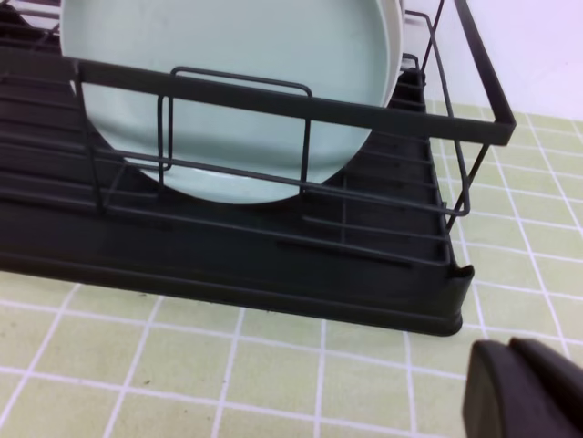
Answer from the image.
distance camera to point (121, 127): 0.365 meters.
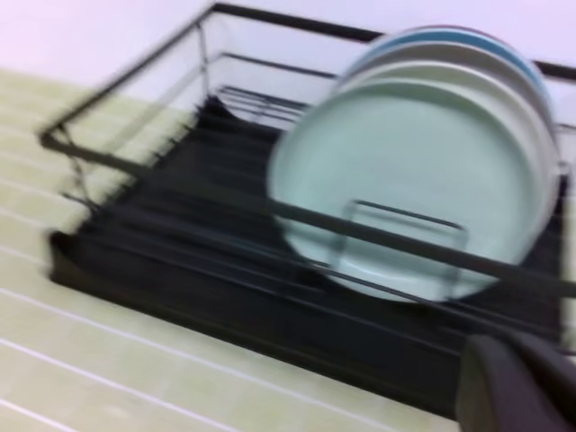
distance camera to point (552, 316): 0.444 meters.
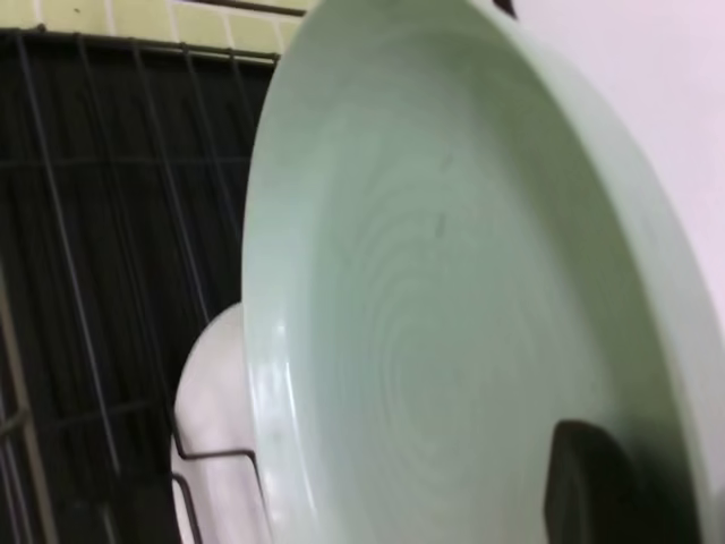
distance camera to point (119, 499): 0.327 meters.
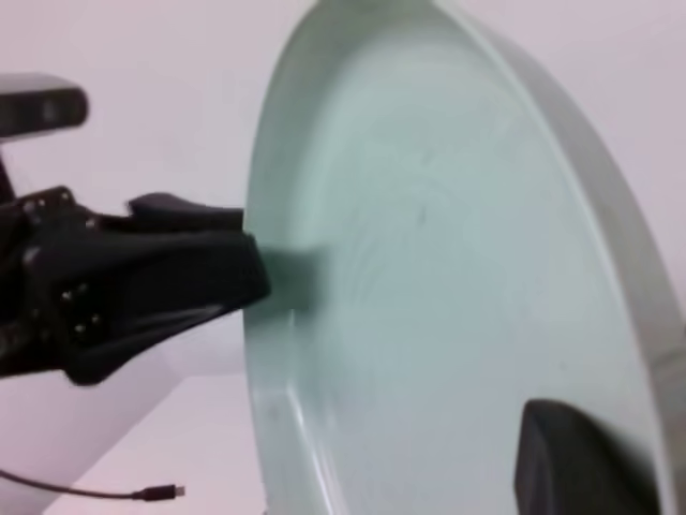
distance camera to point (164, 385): 1.120 meters.
